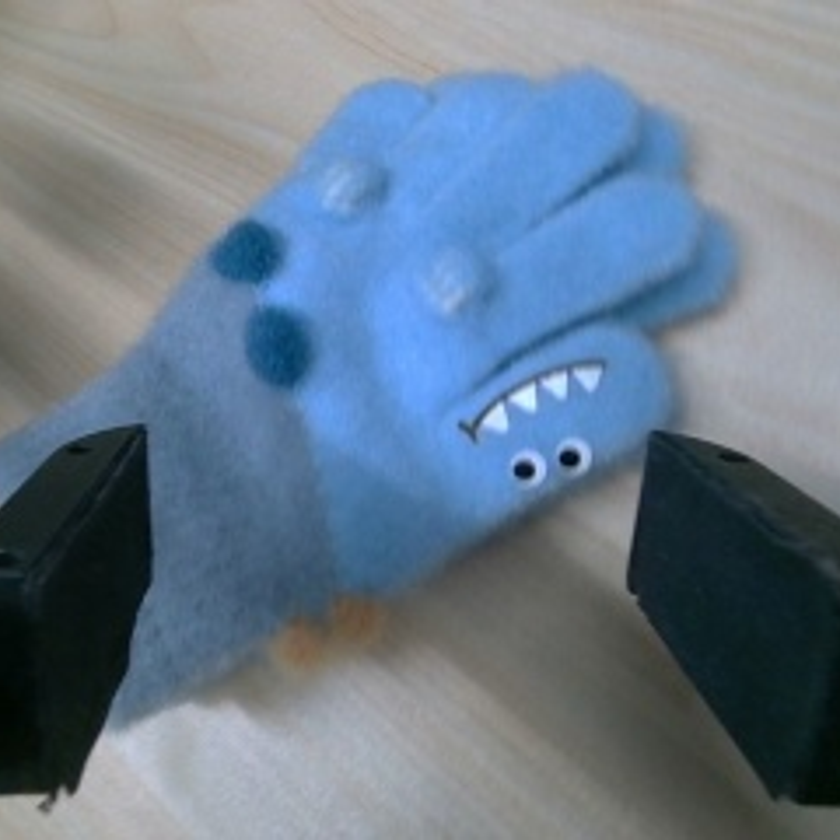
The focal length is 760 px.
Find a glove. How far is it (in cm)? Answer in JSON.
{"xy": [418, 351], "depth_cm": 13.2}
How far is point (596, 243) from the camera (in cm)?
13.0
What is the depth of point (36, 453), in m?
0.129
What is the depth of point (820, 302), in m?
0.123
